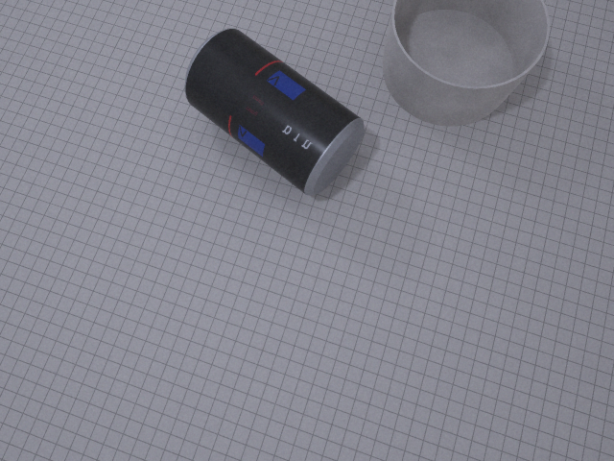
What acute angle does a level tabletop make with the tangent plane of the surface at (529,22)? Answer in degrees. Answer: 89 degrees.
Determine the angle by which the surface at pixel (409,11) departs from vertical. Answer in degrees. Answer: 3 degrees.
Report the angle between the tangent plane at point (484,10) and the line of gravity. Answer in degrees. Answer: 3 degrees.
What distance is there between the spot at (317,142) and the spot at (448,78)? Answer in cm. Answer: 14.8 centimeters.
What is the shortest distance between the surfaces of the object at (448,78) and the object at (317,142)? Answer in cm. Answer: 4.7 centimeters.
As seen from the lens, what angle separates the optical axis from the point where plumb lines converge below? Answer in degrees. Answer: 14 degrees.
